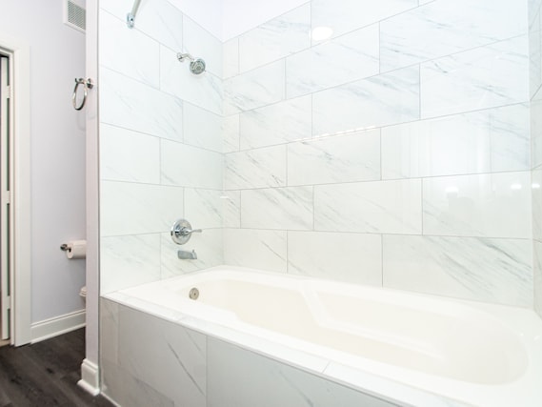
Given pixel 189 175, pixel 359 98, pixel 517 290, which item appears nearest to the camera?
pixel 517 290

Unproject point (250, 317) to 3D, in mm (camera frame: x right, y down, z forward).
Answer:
(-128, 702, 1577)

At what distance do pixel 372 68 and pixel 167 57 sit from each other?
1.22 metres

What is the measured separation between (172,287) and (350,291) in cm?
96

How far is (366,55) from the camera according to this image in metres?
1.42

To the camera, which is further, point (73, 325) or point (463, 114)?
point (73, 325)

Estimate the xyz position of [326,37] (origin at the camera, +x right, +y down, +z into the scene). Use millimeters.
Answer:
(322, -983, 1544)

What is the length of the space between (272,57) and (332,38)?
0.41 metres

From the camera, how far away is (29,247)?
1663 millimetres

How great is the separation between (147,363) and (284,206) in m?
1.08

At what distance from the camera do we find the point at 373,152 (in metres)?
1.39

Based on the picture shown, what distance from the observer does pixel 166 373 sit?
3.16ft

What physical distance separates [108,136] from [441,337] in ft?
5.91

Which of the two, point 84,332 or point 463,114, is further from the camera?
point 84,332

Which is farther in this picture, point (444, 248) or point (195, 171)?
point (195, 171)

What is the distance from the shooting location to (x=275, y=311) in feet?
4.95

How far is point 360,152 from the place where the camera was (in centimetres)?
143

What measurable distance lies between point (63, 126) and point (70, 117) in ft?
0.29

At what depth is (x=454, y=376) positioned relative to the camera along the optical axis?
106 cm

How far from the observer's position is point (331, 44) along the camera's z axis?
1.53 m

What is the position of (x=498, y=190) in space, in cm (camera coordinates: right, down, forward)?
(96, -6, 114)

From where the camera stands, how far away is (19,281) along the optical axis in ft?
5.33

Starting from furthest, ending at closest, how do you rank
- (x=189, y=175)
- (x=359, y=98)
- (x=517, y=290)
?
(x=189, y=175)
(x=359, y=98)
(x=517, y=290)
